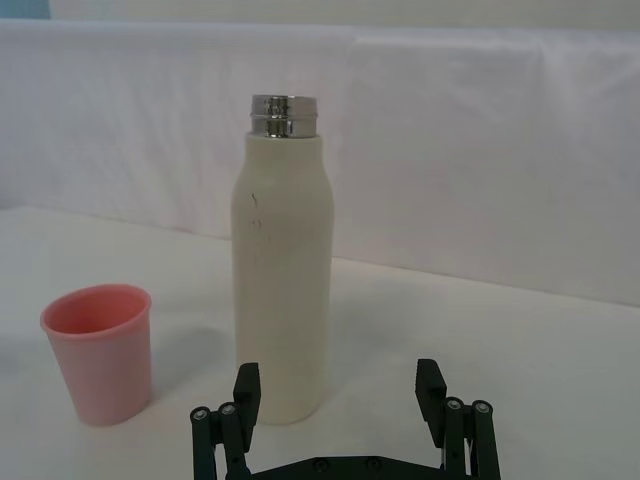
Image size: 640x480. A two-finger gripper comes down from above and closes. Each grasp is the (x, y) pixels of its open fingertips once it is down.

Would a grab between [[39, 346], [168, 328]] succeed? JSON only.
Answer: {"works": true}

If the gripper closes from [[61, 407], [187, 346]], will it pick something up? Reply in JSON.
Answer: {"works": false, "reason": "slips"}

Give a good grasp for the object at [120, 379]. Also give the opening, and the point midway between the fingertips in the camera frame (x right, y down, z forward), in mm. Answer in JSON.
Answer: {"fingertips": [[30, 363], [169, 325]], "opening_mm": 90, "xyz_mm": [-157, 70, 282]}

